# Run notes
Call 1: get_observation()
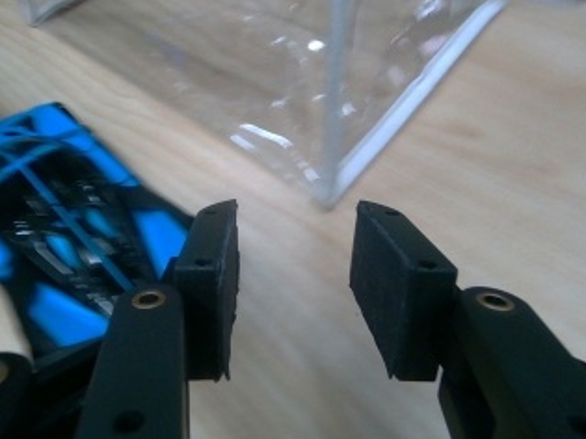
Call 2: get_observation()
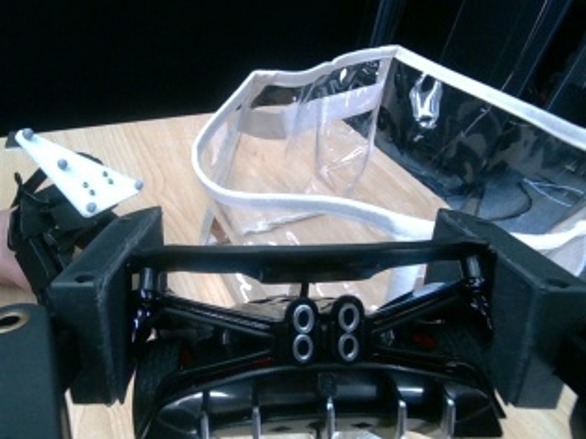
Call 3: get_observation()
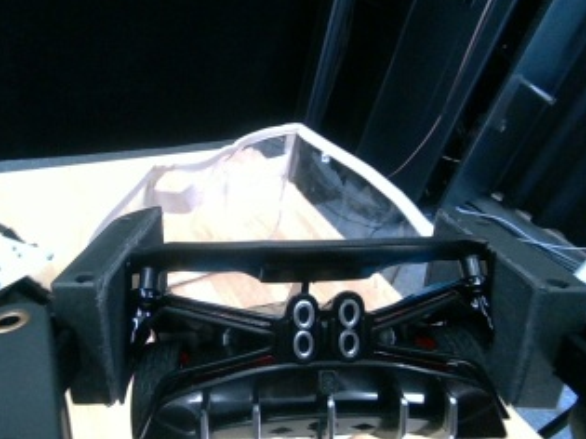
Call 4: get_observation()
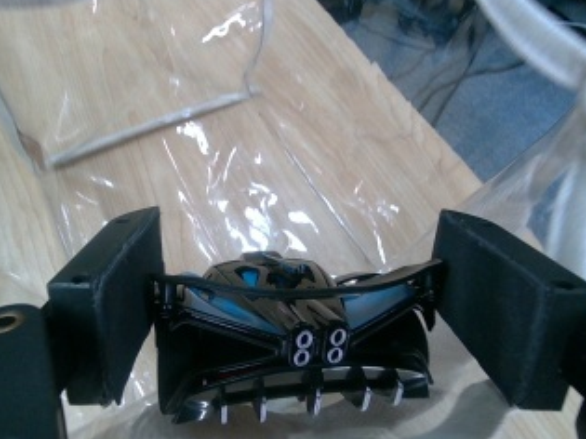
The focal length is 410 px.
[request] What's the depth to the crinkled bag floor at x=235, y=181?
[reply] 33.0 cm
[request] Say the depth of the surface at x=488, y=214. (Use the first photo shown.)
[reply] 17.8 cm
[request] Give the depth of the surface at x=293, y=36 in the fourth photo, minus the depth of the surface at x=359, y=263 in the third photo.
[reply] 34.6 cm
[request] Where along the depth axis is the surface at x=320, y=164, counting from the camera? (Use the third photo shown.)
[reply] 43.4 cm
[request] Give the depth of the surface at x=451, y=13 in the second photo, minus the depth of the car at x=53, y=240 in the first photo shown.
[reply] 119.8 cm
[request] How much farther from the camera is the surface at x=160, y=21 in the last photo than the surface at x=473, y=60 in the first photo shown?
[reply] 17.9 cm
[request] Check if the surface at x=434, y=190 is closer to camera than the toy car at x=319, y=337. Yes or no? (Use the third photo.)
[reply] no
